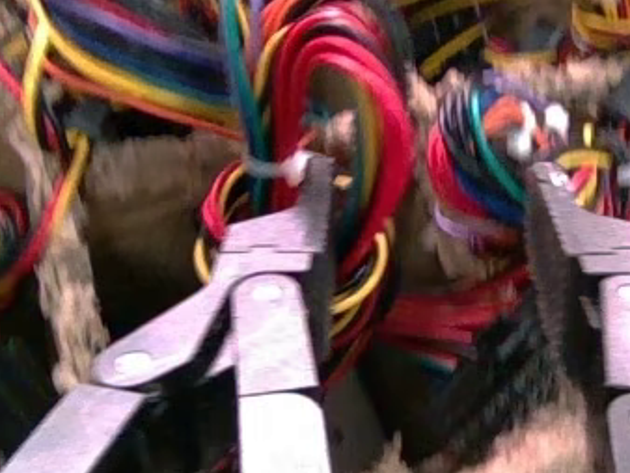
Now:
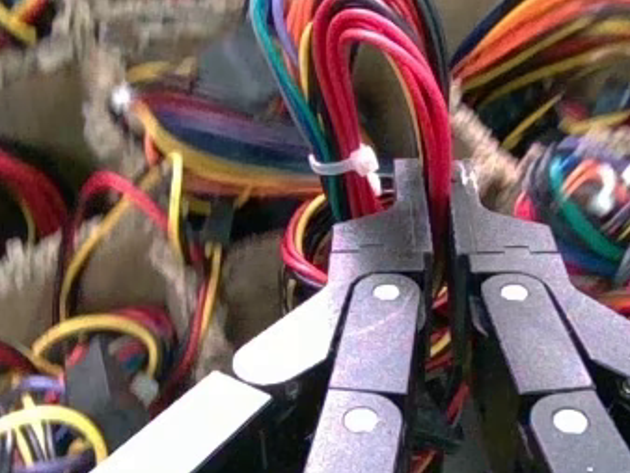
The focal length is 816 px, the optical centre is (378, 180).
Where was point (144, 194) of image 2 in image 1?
[6, 63]
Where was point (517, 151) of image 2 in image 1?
[435, 78]
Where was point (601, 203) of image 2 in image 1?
[519, 146]
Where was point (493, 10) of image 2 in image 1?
out of view
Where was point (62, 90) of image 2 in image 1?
out of view
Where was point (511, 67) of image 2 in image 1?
out of view
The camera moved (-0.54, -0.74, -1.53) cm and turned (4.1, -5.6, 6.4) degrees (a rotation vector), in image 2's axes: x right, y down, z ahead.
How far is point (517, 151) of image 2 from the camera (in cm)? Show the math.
Match in image 1: (435, 78)
Lens distortion: small
With the camera's turn undone = (435, 78) rotated by (-4.1, 5.6, -6.4) degrees = (507, 126)
Disparity in y = 126 − 151 = -25 px
Pixels from centre = 126 − 180 = -54 px
Depth = (focal length × move down − pixels from centre × move ahead) / disparity = (816 × (-0.74) − (-54) × (-1.53)) / (-25) = (-603.84 − 82.62) / (-25) = -686.46 / (-25) = 27.5 cm
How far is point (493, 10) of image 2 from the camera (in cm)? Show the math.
Match in image 1: out of view, so can't triangulate
Estimated depth ≈ 27.0 cm
